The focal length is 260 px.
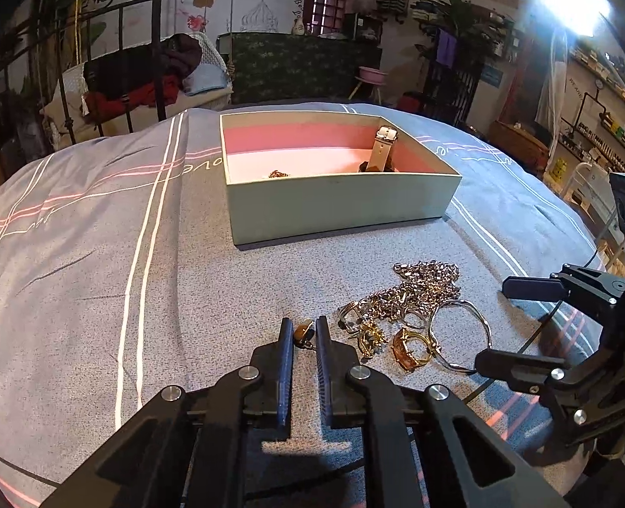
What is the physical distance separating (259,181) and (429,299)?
0.420 feet

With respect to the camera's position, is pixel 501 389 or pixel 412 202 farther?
pixel 412 202

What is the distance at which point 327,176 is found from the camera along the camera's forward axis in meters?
0.152

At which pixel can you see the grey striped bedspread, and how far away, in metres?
(98, 250), 0.159 metres

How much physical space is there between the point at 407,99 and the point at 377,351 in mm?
2230

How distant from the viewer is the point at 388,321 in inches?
5.47

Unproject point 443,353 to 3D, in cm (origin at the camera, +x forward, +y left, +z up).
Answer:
(12.4, -7.6, -5.6)

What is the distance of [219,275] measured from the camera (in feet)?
0.492

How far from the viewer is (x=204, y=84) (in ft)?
3.599

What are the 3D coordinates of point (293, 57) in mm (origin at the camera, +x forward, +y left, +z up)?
(1941, 172, 1930)

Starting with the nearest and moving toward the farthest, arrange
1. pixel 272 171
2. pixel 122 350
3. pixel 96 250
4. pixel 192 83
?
pixel 122 350 → pixel 96 250 → pixel 272 171 → pixel 192 83

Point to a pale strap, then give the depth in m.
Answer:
[382, 150], 0.223 m

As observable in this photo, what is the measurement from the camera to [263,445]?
0.276 ft

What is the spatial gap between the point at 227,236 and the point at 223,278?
1.54 inches

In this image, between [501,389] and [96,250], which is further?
[96,250]

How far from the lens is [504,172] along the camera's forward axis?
386 mm

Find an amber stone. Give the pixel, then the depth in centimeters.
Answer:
[409,348], 12.6 centimeters

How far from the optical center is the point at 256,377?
7.5 cm

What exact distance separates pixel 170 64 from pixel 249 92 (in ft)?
3.619

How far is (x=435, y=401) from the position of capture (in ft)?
0.201

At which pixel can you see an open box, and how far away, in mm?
(339, 212), 177 mm
